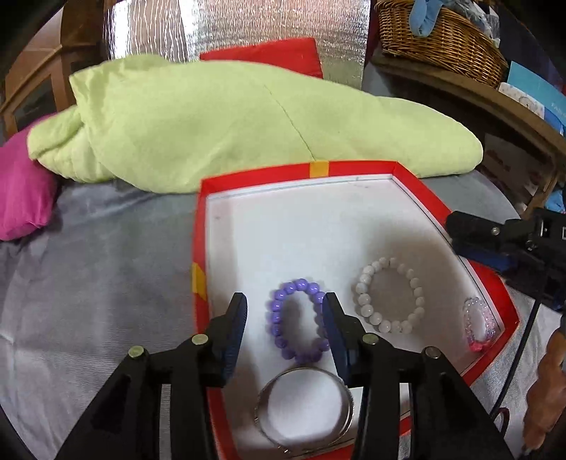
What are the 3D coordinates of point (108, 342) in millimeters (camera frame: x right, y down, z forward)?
(-151, 87, 128)

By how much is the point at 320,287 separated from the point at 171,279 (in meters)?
0.13

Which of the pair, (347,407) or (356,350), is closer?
(356,350)

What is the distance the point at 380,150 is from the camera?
0.864ft

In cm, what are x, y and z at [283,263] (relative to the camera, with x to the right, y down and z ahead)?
(0.1, 1.8, 18.2)

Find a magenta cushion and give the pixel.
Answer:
[21,191]

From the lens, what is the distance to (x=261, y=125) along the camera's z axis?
0.751 feet

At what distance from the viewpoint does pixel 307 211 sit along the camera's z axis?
0.23 m

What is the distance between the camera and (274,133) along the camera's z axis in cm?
23.8

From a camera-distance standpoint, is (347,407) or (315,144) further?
(315,144)

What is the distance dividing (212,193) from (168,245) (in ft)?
0.25

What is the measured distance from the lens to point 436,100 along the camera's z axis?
2.128ft

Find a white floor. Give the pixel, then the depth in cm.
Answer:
(265, 230), 20.7 cm

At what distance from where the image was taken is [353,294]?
161 millimetres

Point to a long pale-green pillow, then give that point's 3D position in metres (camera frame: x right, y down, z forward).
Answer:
[230,117], at (-0.060, -0.144, 0.215)

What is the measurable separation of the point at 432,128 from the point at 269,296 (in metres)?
0.37

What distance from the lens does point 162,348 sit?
0.443 feet

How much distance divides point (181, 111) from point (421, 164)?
343 mm

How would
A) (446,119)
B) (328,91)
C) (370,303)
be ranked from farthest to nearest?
(446,119) → (328,91) → (370,303)

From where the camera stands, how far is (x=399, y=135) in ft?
0.84
